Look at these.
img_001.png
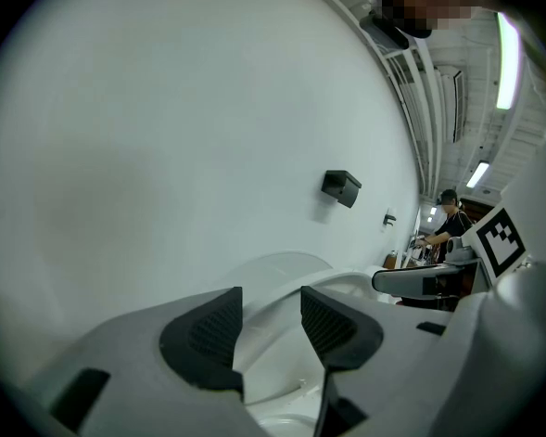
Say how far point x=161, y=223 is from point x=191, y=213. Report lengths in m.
Approx. 0.085m
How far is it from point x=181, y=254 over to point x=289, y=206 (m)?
Approx. 0.403m
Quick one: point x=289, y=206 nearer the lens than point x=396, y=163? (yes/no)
Yes
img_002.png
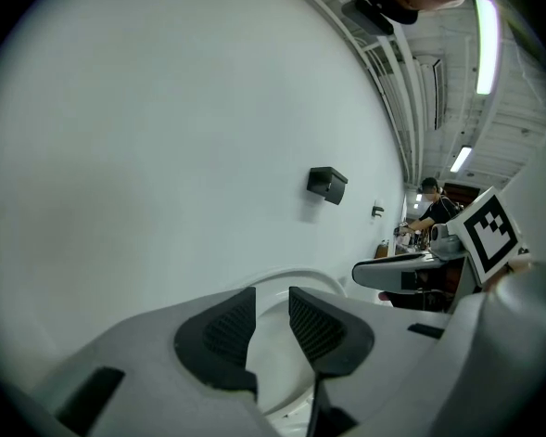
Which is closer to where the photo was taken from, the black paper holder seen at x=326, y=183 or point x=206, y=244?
Point x=206, y=244
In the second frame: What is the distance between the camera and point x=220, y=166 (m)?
Approx. 0.354m
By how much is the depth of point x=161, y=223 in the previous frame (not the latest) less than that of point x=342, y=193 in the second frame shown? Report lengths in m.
0.273m
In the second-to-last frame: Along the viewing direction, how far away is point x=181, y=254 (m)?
Approx. 0.359m
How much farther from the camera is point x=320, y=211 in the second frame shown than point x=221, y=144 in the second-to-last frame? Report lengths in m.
0.326m
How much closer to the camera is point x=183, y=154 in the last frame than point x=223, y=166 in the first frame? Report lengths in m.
0.080m
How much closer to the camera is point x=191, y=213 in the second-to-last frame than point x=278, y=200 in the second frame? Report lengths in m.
0.149m
